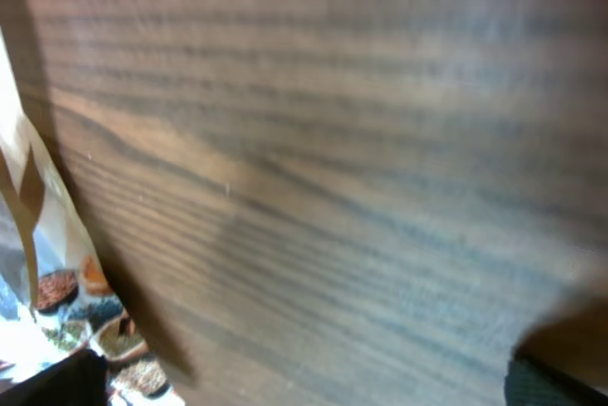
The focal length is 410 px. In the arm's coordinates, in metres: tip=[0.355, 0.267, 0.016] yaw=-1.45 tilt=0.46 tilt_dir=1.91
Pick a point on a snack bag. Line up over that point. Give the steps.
Snack bag: at (24, 303)
Spot straight below the gripper: (352, 312)
Offset right in the picture ≈ -0.102 m
Offset up in the picture ≈ -0.011 m, after correcting for the viewing angle (in raw pixels, the point is above the landing spot)
Picture right, in the arm's axes = (cos(yaw), sin(yaw)) = (cos(-1.45), sin(-1.45)) = (0.121, -0.993)
Picture up, in the arm's axes = (-sin(yaw), cos(yaw)) = (0.993, 0.121)
Move = offset right × picture right + offset up × picture up = -0.102 × (0.121, -0.993) + (-0.011) × (0.993, 0.121) = (-0.023, 0.100) m
Goal = tip + move = (0.355, 0.267) + (-0.023, 0.100) = (0.332, 0.367) m
Distance to move = √((-0.023)² + 0.100²) = 0.103 m
Lined up before moving (within 0.02 m)? 0.103 ≥ 0.02, so no
